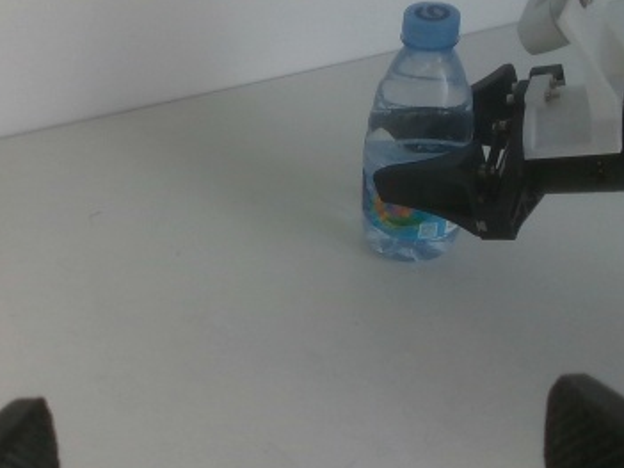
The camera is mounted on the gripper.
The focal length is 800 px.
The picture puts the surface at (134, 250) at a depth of 0.56 m.
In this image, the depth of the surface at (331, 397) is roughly 0.47 m.
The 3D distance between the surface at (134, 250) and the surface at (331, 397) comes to 0.18 m.
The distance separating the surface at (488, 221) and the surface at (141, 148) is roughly 0.31 m.
